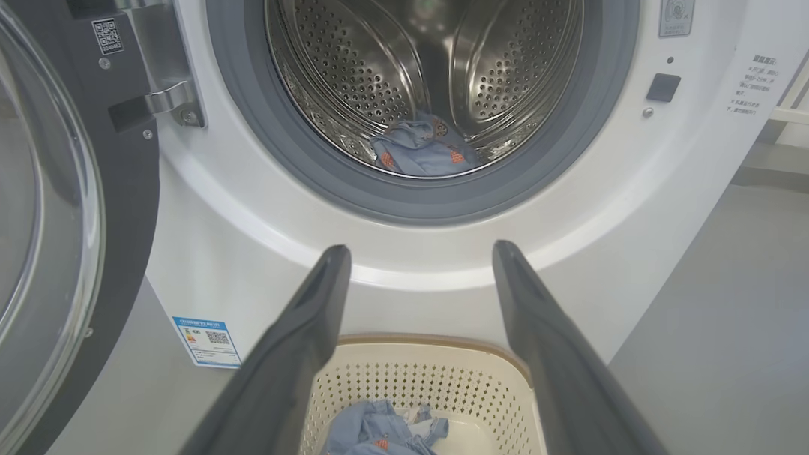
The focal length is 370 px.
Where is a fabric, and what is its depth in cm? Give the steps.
Pixel: (373, 440)
Endpoints: (329, 432), (447, 432)
Apparent size = 447 - 329 = 118 px
Physical size ≈ 14.8 cm
Depth = focal length × physical size / apparent size = 370 × 14.8 / 118 = 46.4 cm
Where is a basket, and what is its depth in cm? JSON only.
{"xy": [459, 376], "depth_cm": 47.1}
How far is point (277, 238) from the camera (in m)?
0.381
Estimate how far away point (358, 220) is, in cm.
38.2
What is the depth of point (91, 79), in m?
0.218
